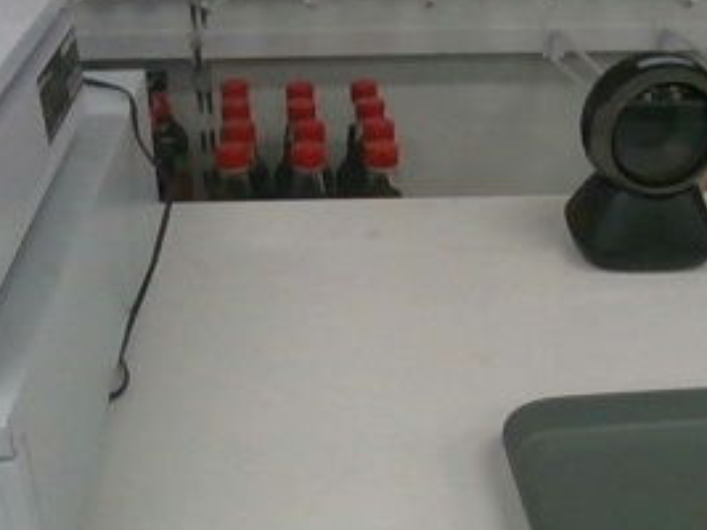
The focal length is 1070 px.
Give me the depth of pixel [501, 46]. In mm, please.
1225

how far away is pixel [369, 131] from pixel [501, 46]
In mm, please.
254

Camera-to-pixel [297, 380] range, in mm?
593

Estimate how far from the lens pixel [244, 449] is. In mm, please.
533

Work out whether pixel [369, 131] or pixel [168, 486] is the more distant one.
pixel [369, 131]

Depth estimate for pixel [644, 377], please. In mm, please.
589

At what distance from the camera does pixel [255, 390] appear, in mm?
582

